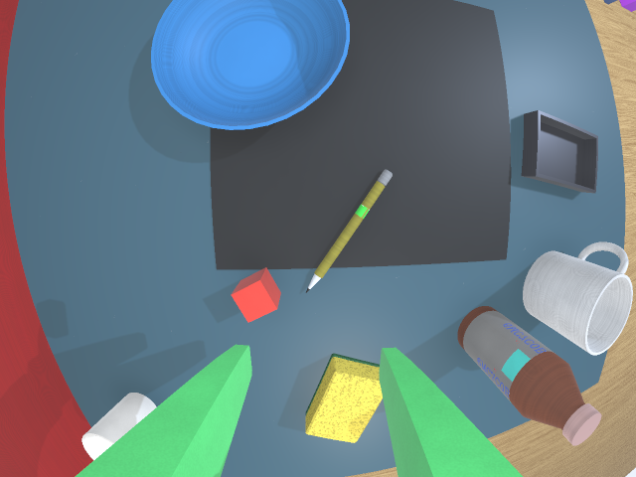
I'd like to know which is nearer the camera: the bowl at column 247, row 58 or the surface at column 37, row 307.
The bowl at column 247, row 58, I think.

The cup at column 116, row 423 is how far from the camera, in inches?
Close to 9.5 in.

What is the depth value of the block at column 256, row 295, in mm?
Maybe 247 mm.

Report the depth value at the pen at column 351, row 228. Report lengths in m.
It's about 0.271 m away.

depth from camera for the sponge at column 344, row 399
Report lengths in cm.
Maybe 27.4 cm.

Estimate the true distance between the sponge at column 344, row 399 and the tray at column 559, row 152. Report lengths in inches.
14.3 in

